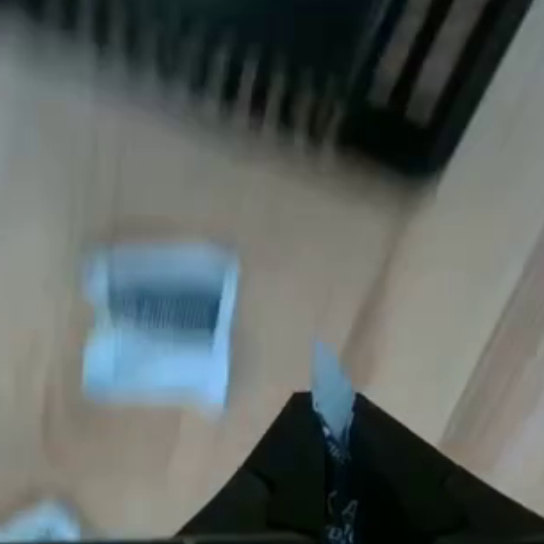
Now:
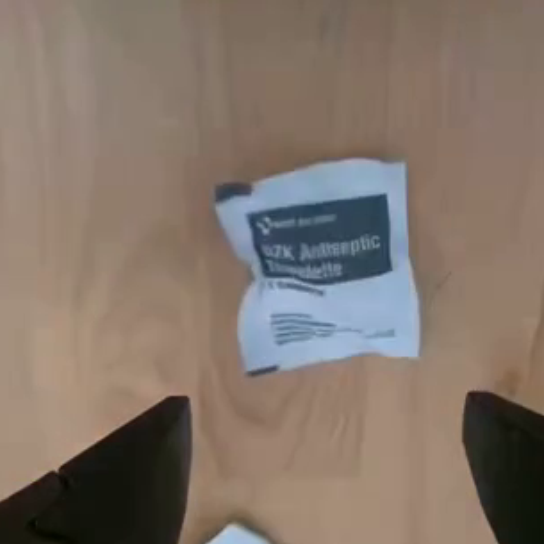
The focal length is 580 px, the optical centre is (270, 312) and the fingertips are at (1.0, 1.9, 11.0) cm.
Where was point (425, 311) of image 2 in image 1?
[234, 372]
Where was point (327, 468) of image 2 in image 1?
[139, 470]
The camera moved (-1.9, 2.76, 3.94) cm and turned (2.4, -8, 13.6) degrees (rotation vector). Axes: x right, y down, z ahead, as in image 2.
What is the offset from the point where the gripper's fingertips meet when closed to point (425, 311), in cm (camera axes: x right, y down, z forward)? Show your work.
In image 1: (234, 372)
Lens distortion: small
Without the rotation = (234, 372) rotated by (-2.4, 8, -13.6) degrees = (333, 394)
Parallax in x = 333 - 425 = -92 px
Pixels from centre = 333 - 270 = 63 px
Depth = (focal length × move right - pixels from centre × move ahead) / parallax = (580 × (-1.9) - 63 × 3.94) / (-92) = (-1102 - 248.22) / (-92) = -1350.22 / (-92) = 14.7 cm
Right of the camera = (x - centre x) × depth / focal length = (425 - 270) × 14.7 / 580 = 3.9 cm
Down from the camera = (y - centre y) × depth / focal length = (311 - 312) × 14.7 / 580 = 0.0 cm
Offset = (right, down, depth) - fingertips = (3.9, 0.0, 14.7) - (1.0, 1.9, 11.0) = (2.9, -1.9, 3.7) cm
Between the fingers? no
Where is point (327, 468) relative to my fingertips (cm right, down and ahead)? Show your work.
In image 1: (139, 470)
Lens distortion: small
Without the rotation = (139, 470) rotated by (-2.4, 8, -13.6) degrees = (263, 510)
Parallax in x = 263 - 327 = -64 px
Pixels from centre = 263 - 270 = -7 px
Depth = (focal length × move right - pixels from centre × move ahead) / parallax = (580 × (-1.9) - (-7) × 3.94) / (-64) = (-1102 - (-27.58)) / (-64) = -1074.42 / (-64) = 16.8 cm
Right of the camera = (x - centre x) × depth / focal length = (327 - 270) × 16.8 / 580 = 1.7 cm
Down from the camera = (y - centre y) × depth / focal length = (468 - 312) × 16.8 / 580 = 4.5 cm
Offset = (right, down, depth) - fingertips = (1.7, 4.5, 16.8) - (1.0, 1.9, 11.0) = (0.7, 2.6, 5.8) cm
Between the fingers? no
